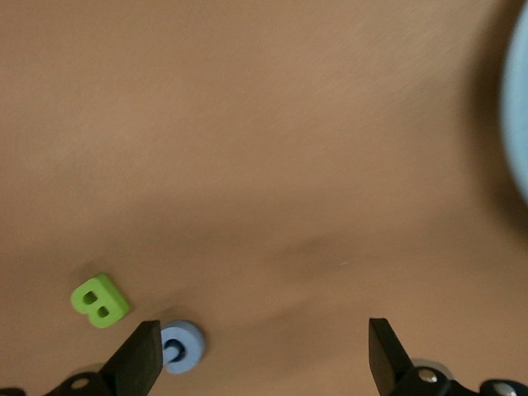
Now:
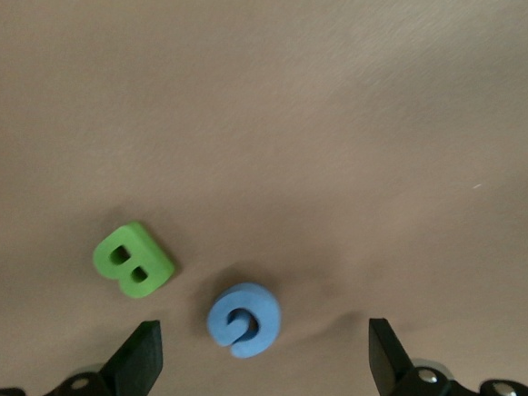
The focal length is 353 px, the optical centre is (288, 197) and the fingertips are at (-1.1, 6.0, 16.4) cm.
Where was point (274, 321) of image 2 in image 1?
[197, 348]
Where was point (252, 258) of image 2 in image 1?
[183, 303]
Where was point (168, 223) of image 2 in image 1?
[125, 275]
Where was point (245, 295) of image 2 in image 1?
[177, 330]
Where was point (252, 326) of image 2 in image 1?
[181, 352]
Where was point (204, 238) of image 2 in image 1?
[150, 287]
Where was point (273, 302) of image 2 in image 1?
[197, 335]
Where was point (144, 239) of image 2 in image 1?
[107, 287]
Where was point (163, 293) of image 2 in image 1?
[120, 325]
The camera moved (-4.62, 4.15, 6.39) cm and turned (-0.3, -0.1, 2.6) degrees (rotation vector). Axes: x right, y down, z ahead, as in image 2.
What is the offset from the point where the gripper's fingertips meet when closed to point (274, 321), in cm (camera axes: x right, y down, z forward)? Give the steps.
Match in image 1: (197, 348)
Lens distortion: small
Without the rotation = (197, 348) rotated by (0.3, 0.1, -2.6) degrees = (205, 350)
Disparity in x = 205 − 274 = -69 px
Pixels from centre = 205 − 288 = -83 px
Depth = (focal length × move right − pixels from centre × move ahead) / disparity = (353 × (-4.62) − (-83) × 6.39) / (-69) = (-1630.86 − (-530.37)) / (-69) = -1100.49 / (-69) = 15.9 cm
Right of the camera = (x − centre x) × depth / focal length = (274 − 288) × 15.9 / 353 = -0.6 cm
Down from the camera = (y − centre y) × depth / focal length = (321 − 197) × 15.9 / 353 = 5.6 cm
From the fingertips = (right, down, depth) − fingertips = (-0.6, 5.6, 15.9) − (-1.1, 6.0, 16.4) = (0.5, -0.4, -0.5) cm
Between the fingers? yes
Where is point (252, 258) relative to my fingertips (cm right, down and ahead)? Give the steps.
Match in image 1: (183, 303)
Lens distortion: small
Without the rotation = (183, 303) rotated by (0.3, 0.1, -2.6) degrees = (189, 306)
Disparity in x = 189 − 252 = -63 px
Pixels from centre = 189 − 288 = -99 px
Depth = (focal length × move right − pixels from centre × move ahead) / disparity = (353 × (-4.62) − (-99) × 6.39) / (-63) = (-1630.86 − (-632.61)) / (-63) = -998.25 / (-63) = 15.8 cm
Right of the camera = (x − centre x) × depth / focal length = (252 − 288) × 15.8 / 353 = -1.6 cm
Down from the camera = (y − centre y) × depth / focal length = (258 − 197) × 15.8 / 353 = 2.7 cm
From the fingertips = (right, down, depth) − fingertips = (-1.6, 2.7, 15.8) − (-1.1, 6.0, 16.4) = (-0.5, -3.3, -0.6) cm
Between the fingers? no
